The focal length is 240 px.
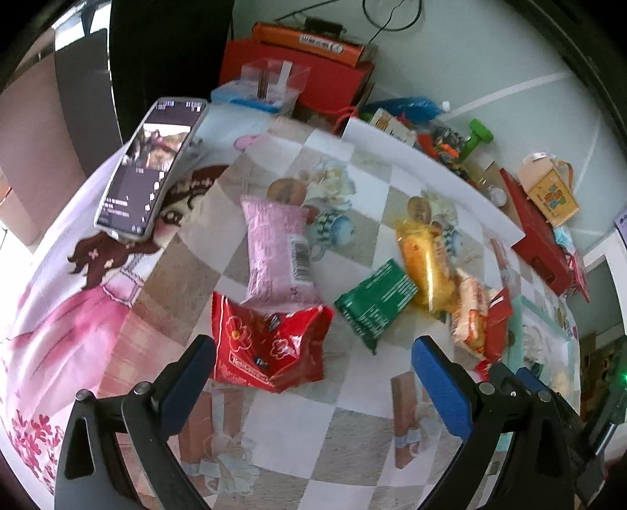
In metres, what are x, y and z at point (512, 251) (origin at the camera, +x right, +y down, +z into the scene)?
(0.381, -0.036, 0.340)

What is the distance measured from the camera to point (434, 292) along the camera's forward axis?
0.670ft

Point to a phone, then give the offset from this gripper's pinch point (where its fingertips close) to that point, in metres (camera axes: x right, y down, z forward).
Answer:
(153, 169), offset (-0.151, -0.130, 0.047)

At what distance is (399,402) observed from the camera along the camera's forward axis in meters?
0.18

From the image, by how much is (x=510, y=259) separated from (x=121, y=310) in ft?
1.77

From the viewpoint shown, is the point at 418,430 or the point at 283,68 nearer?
the point at 418,430

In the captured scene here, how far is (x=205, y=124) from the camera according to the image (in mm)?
273

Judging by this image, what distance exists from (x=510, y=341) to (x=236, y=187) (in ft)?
1.31

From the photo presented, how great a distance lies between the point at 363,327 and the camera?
18.1cm

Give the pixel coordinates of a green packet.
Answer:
[376, 302]

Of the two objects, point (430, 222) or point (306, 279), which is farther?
point (430, 222)

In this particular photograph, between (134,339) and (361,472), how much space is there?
198 millimetres

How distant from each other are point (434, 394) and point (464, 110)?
2.228 ft

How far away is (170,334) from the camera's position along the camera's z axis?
0.15 metres

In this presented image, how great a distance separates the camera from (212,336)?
163 millimetres

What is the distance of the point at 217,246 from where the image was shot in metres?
0.19

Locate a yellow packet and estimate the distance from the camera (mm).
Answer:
(423, 263), 208 mm

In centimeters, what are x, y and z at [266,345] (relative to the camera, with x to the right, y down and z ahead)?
(-2.8, 4.5, 13.9)

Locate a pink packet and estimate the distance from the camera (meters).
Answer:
[278, 255], 0.173 meters

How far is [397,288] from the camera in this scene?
0.20 m

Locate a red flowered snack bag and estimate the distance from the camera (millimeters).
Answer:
(270, 345), 138 millimeters
